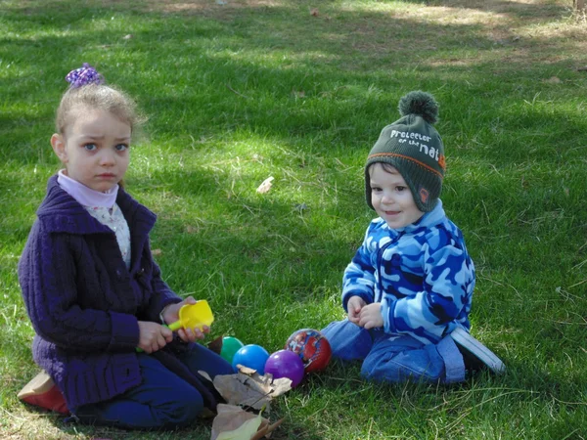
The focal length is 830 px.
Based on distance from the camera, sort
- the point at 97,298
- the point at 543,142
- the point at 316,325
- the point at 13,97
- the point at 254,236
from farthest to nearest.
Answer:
the point at 13,97
the point at 543,142
the point at 254,236
the point at 316,325
the point at 97,298

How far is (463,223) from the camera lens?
5094 millimetres

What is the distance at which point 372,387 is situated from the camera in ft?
11.6

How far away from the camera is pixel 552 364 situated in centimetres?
365

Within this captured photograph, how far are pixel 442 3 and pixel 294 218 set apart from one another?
21.6 ft

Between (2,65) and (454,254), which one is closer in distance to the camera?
(454,254)

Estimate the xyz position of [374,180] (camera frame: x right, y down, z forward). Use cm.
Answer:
(35, -17, 362)

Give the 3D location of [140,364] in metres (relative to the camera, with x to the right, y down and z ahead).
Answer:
(-0.62, 0.59, 3.39)

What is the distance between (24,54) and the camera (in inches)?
340

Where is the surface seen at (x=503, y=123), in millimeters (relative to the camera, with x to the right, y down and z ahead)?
(1625, -746, 6461)

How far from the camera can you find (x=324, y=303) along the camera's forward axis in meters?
4.27

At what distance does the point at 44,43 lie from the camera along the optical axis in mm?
9094

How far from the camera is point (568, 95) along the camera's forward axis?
7027 millimetres

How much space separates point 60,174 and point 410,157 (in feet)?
4.73

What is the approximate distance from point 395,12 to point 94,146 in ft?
26.0

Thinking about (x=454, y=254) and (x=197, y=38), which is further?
(x=197, y=38)

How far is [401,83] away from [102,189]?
183 inches

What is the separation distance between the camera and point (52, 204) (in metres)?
3.29

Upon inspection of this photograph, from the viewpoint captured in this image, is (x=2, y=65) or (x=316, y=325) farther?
(x=2, y=65)

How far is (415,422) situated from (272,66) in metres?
5.26

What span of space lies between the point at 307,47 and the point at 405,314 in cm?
587

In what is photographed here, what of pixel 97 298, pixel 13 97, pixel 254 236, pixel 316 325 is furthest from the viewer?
pixel 13 97

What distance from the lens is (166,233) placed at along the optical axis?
5109mm
